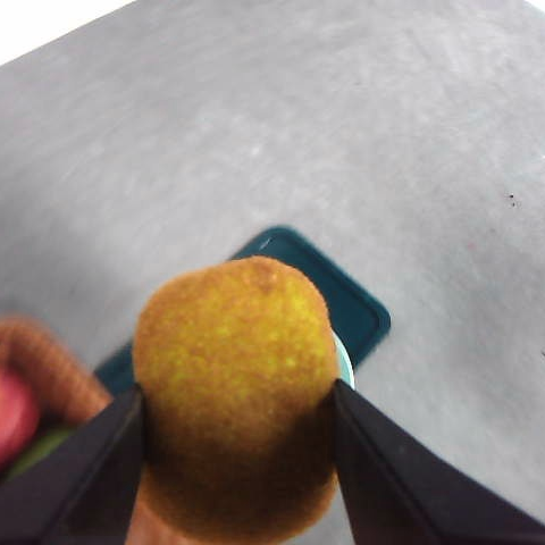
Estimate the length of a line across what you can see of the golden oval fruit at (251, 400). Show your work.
True size ~ 4.0 cm
Edges: (145, 400), (324, 400)
Apparent size = 324 - 145 = 179 px
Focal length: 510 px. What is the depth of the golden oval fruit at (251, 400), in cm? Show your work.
Distance from the camera = focal length * true size / apparent size = 510 * 4.0 / 179 = 11.4 cm
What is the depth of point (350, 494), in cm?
10.4
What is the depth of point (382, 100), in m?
0.67
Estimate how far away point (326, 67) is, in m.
0.68
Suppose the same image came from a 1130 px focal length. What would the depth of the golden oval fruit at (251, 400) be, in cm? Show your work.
Distance from the camera = focal length * true size / apparent size = 1130 * 4.0 / 179 = 25.3 cm
